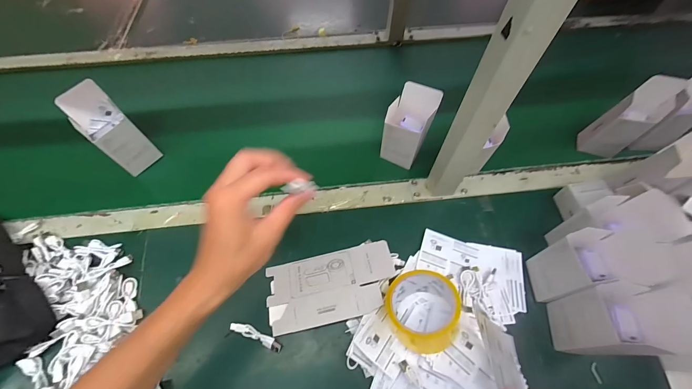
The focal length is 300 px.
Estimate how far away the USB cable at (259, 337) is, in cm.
42.2
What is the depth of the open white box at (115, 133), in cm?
50.7
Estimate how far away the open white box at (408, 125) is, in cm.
51.3
